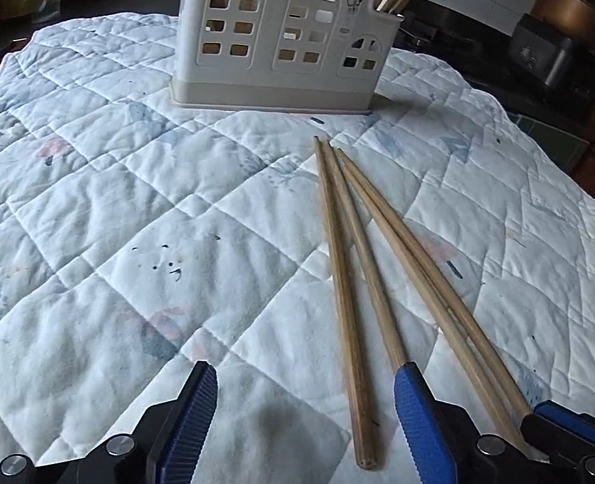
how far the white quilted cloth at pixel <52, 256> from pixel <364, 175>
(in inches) 8.0 in.
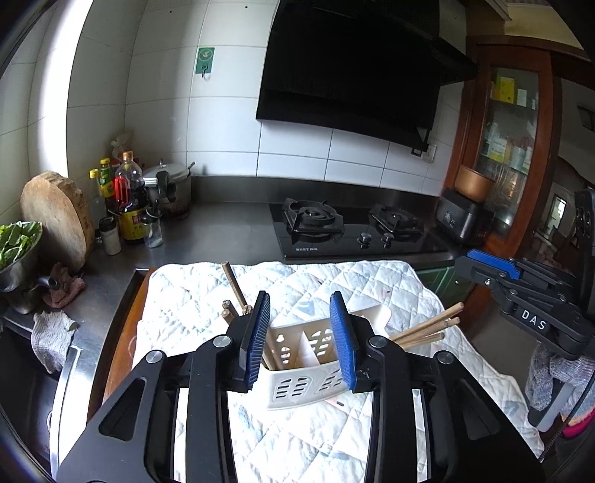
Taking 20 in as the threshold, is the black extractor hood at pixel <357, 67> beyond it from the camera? Yes.
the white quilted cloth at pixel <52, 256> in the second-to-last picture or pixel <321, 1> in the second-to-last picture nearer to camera The white quilted cloth at pixel <52, 256> in the second-to-last picture.
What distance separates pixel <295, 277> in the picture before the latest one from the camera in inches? 7.4 in.
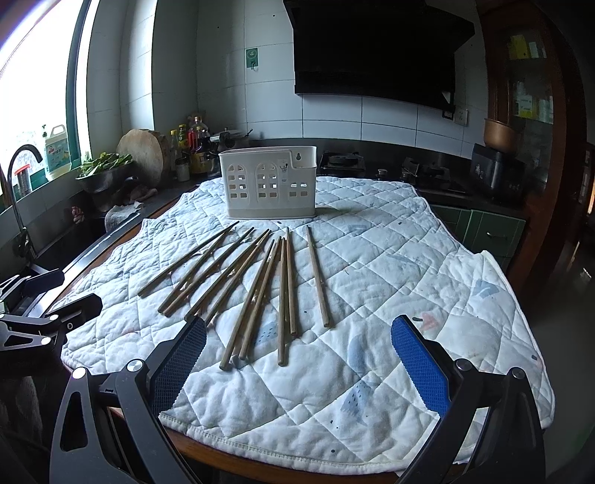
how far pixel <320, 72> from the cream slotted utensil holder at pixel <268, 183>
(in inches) 36.6 in.
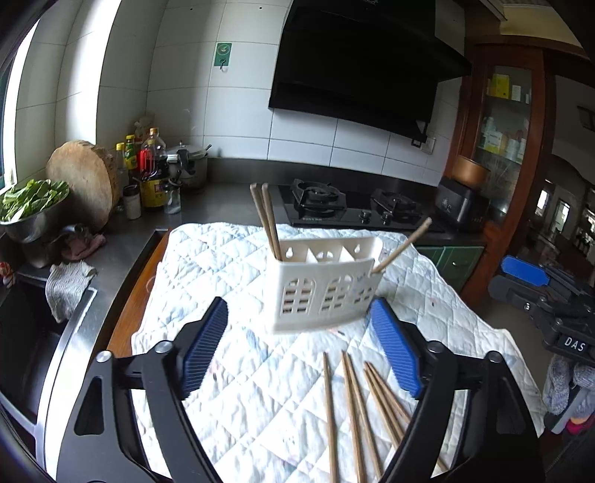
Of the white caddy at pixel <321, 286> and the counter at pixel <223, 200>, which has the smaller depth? The white caddy.
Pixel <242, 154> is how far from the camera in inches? 40.9 in.
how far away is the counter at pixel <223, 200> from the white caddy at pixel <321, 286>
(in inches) 26.1 in.
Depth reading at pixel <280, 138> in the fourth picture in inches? 40.9 in.
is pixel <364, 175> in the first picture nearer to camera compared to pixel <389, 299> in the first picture No.
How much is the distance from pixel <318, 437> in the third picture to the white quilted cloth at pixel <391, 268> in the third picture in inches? 9.9 in.
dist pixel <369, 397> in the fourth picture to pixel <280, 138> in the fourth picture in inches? 42.4 in.
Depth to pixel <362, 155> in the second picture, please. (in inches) 41.7 in.
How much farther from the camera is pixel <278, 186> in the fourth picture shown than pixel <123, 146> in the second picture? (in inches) 16.0 in.
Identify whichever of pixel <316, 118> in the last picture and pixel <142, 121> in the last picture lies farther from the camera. Pixel <316, 118> in the last picture.
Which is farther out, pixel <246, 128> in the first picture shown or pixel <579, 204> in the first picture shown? Pixel <579, 204> in the first picture shown.
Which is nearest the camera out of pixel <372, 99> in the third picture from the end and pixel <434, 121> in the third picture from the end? Pixel <372, 99> in the third picture from the end.
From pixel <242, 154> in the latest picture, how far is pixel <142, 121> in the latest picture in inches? 20.8 in.
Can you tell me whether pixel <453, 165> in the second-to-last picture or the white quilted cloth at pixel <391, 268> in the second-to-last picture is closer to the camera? The white quilted cloth at pixel <391, 268> in the second-to-last picture.
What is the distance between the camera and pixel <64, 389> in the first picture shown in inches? 4.7 in.
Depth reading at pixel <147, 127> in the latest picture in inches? 31.1 in.
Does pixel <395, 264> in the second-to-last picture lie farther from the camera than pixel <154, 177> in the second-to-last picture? No.
